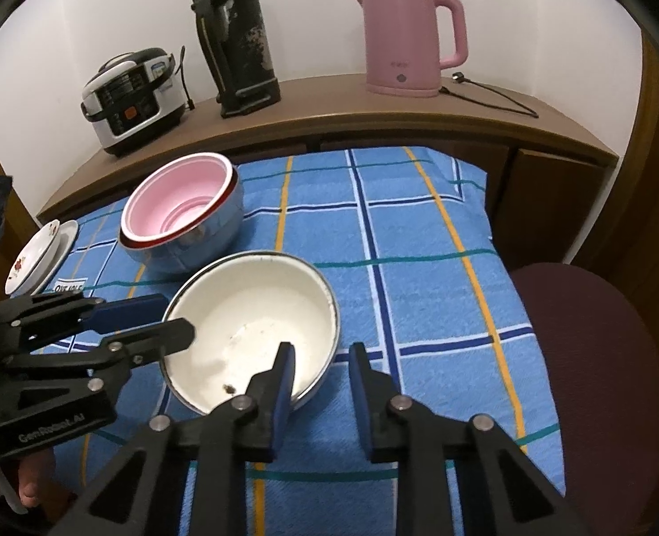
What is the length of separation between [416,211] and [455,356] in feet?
0.490

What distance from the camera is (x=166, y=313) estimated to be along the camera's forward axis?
145mm

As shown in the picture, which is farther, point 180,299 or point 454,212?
point 454,212

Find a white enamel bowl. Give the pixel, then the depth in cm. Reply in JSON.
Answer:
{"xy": [255, 321], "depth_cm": 17.9}

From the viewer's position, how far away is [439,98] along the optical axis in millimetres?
397

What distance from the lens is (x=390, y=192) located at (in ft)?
0.919

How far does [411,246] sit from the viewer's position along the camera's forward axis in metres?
0.229

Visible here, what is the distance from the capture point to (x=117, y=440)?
0.414ft

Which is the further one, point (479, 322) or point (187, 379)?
point (479, 322)

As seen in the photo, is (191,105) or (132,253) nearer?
(132,253)

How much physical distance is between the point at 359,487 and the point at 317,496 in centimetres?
2.4

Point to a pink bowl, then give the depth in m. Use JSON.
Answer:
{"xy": [179, 196], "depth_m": 0.262}

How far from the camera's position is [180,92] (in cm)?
44.2

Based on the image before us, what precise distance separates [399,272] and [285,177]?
7.51 inches

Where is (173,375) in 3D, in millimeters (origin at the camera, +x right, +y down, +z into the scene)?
(-85, 58, 123)

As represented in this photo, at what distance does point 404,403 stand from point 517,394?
0.125 m

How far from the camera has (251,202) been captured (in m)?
0.288

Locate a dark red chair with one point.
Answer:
(595, 360)

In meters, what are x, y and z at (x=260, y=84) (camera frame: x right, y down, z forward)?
(-0.114, -0.321, 0.385)

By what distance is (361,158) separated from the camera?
33.8cm
